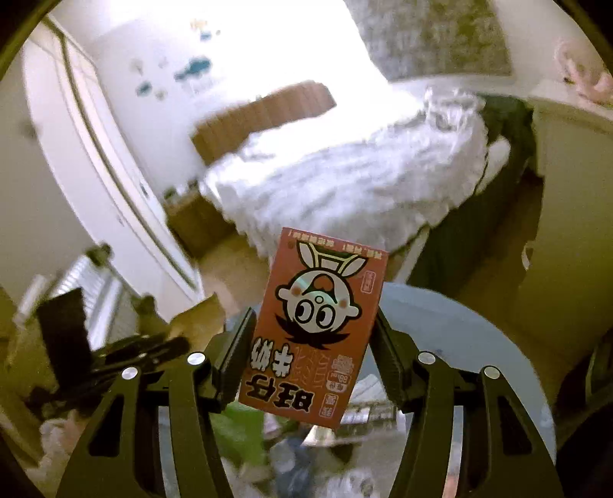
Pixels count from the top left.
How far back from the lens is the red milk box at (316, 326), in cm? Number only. 9.3
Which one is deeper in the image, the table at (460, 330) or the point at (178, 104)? point at (178, 104)
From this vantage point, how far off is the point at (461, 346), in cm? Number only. 21.9
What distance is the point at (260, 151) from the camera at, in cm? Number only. 186.7
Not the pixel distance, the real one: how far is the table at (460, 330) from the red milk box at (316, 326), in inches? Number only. 9.2
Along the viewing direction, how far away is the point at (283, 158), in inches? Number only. 64.1
